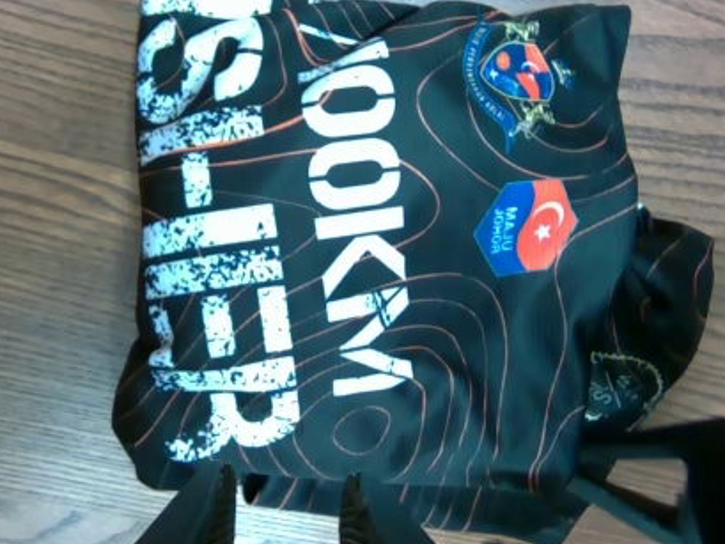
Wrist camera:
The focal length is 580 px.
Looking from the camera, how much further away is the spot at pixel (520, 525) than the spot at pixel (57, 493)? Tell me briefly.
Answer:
Roughly 41 mm farther from the camera.
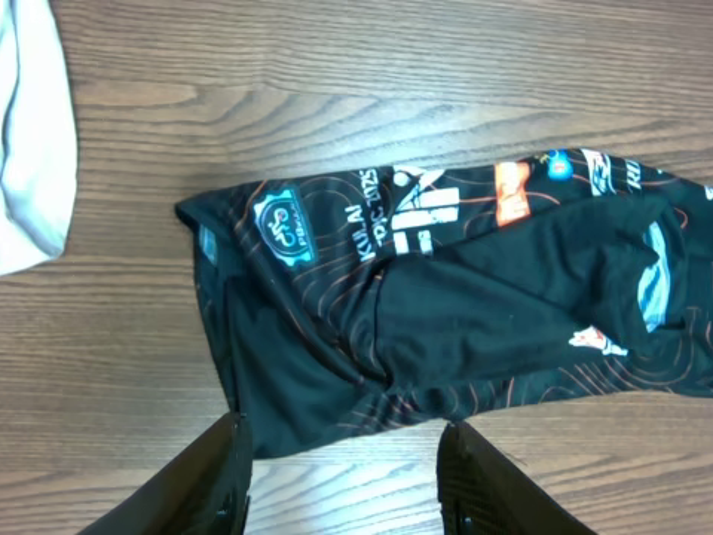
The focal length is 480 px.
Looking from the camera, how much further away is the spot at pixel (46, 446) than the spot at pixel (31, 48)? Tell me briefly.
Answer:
Roughly 49 mm farther from the camera.
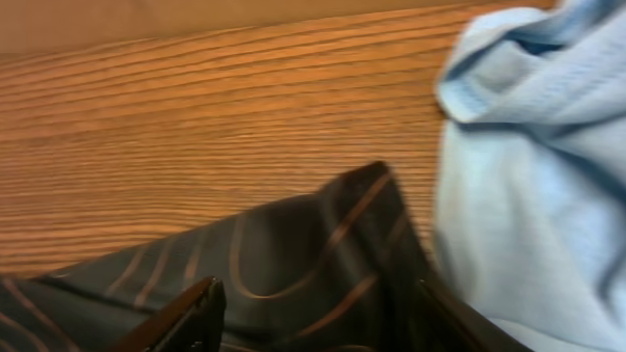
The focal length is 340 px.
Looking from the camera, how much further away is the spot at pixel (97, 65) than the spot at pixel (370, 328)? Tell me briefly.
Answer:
Roughly 100 mm farther from the camera.
